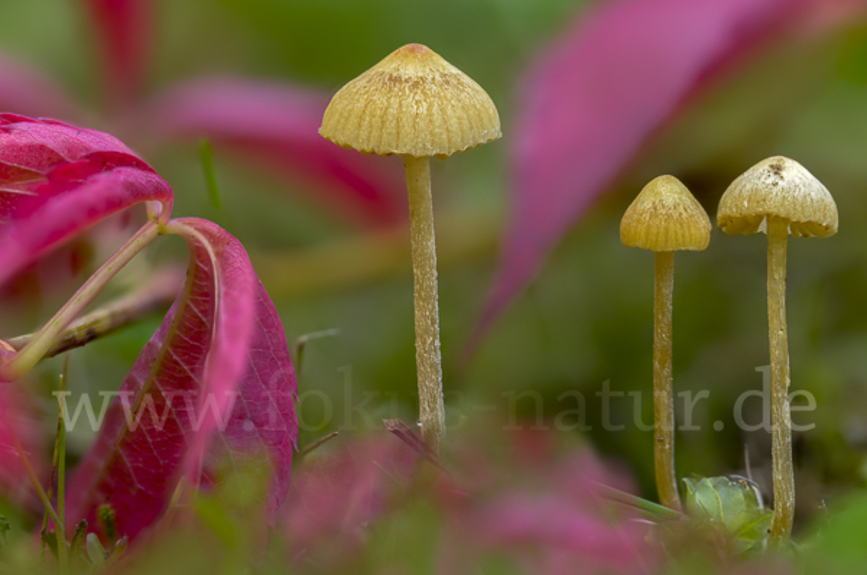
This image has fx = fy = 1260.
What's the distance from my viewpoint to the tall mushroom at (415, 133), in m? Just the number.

0.117

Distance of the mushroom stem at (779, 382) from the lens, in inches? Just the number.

5.2

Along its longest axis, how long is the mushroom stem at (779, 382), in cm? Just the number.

3.4

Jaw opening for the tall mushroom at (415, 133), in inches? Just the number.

0.7

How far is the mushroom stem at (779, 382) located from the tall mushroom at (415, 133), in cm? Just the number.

4.8

